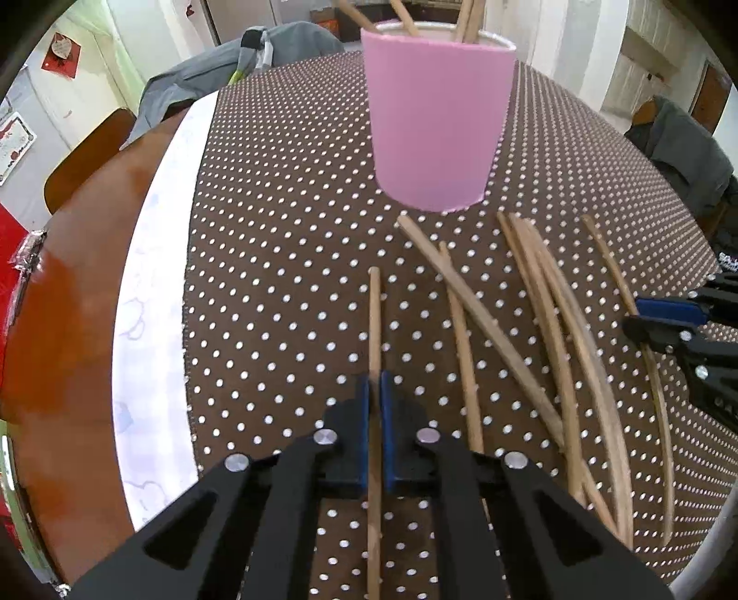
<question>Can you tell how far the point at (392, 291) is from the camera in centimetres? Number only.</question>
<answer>13.3</answer>
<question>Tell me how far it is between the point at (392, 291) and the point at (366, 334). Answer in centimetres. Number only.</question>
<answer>2.4</answer>
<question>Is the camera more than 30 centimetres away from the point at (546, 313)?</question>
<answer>No.</answer>
